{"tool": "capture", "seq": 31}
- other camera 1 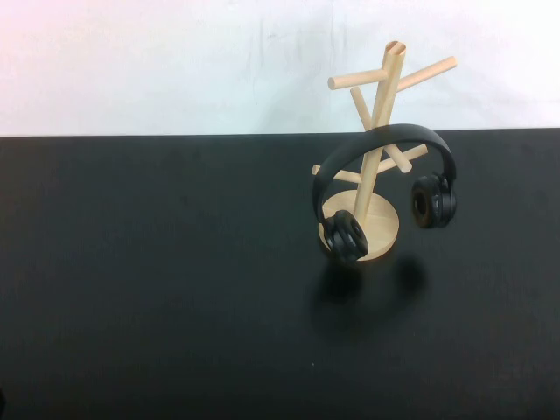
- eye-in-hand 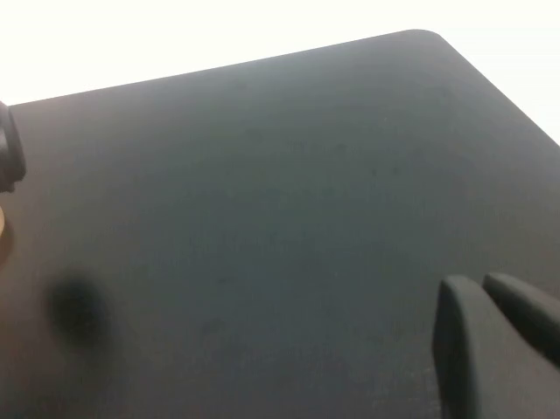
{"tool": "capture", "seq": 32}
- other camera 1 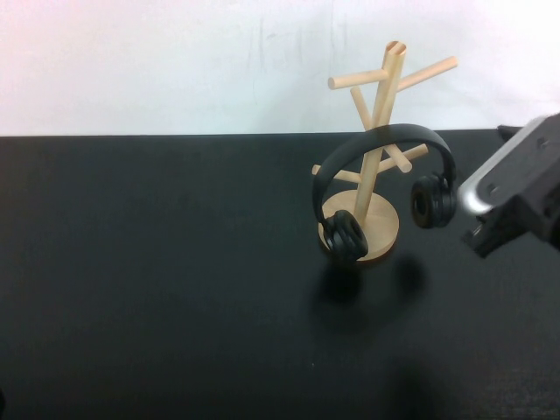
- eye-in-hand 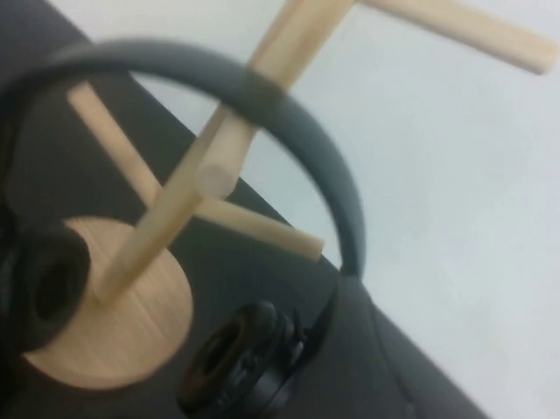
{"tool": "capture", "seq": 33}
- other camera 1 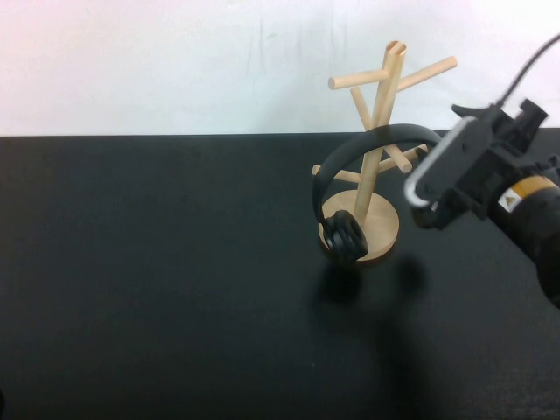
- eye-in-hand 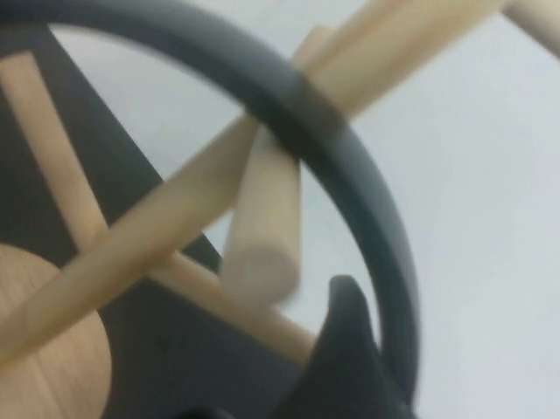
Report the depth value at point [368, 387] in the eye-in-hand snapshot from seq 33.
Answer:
About 6.8 cm.
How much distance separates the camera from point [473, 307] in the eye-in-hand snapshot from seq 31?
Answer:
Around 9.6 cm.
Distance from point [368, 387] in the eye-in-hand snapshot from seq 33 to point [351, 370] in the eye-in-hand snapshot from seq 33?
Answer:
Approximately 0.5 cm.
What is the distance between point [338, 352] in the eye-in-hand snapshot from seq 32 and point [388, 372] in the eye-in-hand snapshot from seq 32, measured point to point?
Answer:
1.0 cm
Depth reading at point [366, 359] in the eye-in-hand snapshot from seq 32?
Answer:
7.7 cm or so.
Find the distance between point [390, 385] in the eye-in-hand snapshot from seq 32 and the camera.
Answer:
About 6.8 cm from the camera.
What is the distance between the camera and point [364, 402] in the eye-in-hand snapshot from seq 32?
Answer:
6.4 cm, roughly.
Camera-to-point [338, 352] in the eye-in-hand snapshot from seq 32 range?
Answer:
Its depth is about 8.0 cm.
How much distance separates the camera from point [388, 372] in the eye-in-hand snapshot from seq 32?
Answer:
About 7.2 cm from the camera.
